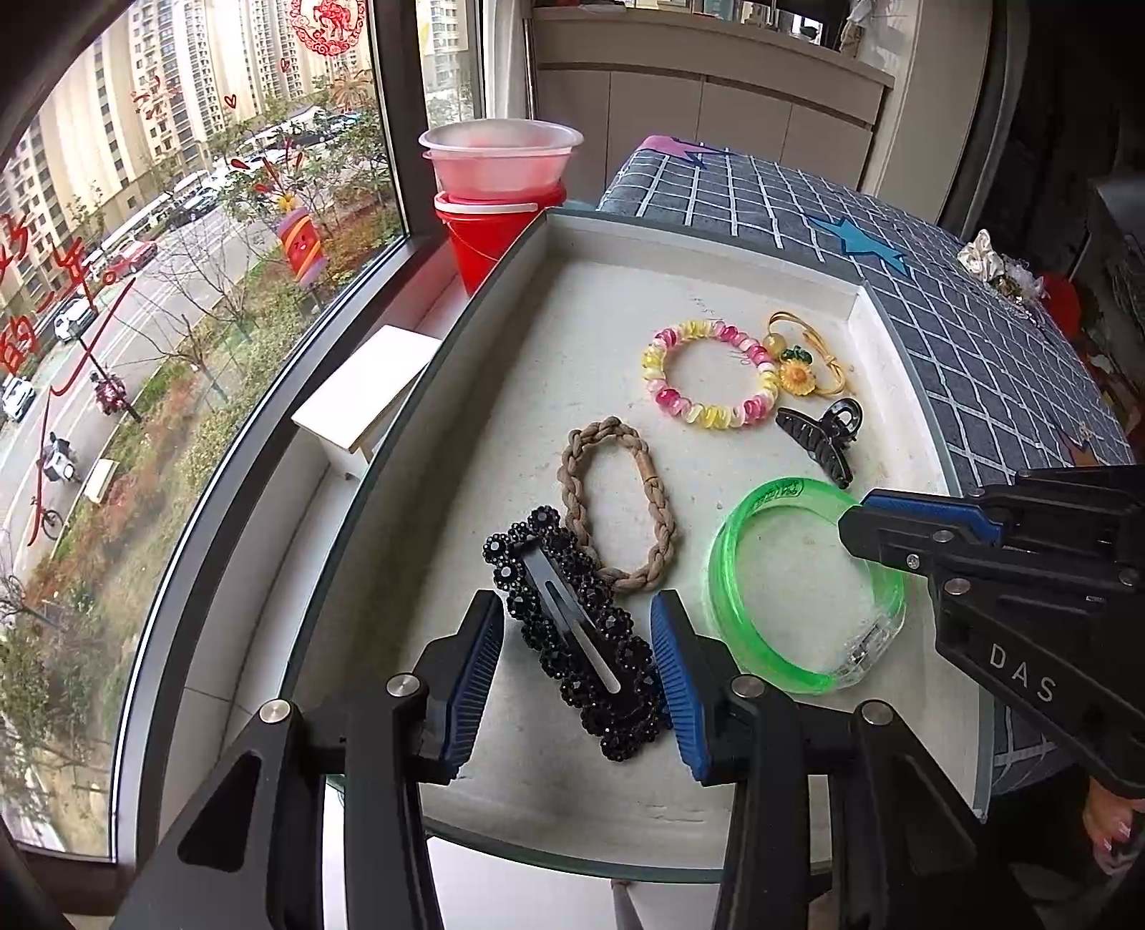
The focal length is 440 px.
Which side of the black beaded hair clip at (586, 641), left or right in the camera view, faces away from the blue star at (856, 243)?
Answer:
Left
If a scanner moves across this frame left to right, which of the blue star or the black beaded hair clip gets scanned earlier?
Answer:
The black beaded hair clip
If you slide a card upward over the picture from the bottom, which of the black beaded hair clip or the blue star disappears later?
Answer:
The blue star
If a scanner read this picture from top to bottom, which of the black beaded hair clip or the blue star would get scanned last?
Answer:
The black beaded hair clip
